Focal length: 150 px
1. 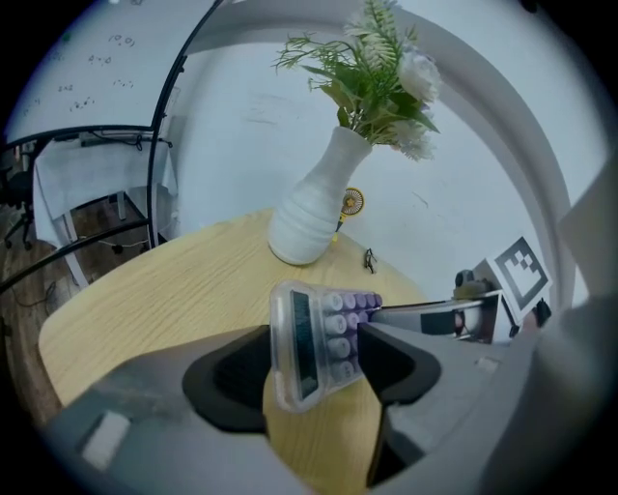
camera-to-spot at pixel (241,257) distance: 18.5 centimetres.
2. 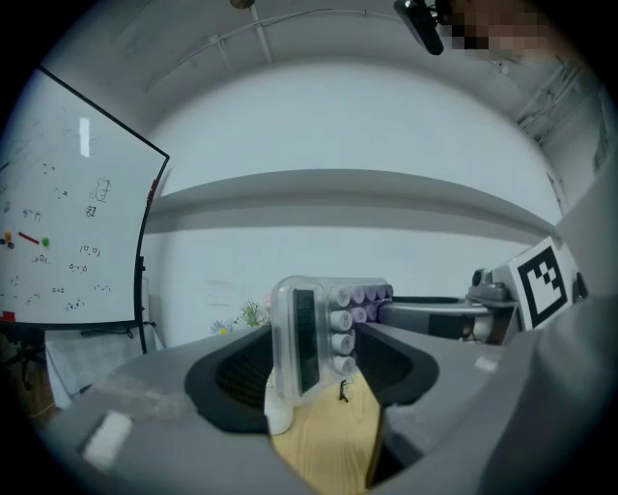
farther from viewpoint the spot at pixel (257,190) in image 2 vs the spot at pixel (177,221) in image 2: The spot at pixel (177,221) in image 2.
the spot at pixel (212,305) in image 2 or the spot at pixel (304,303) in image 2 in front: The spot at pixel (304,303) in image 2.
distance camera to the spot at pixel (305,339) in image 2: 9.5 centimetres.
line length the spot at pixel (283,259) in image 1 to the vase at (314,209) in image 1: 8.9 centimetres.
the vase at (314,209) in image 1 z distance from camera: 17.3 centimetres.
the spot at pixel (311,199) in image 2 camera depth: 58.8 centimetres.
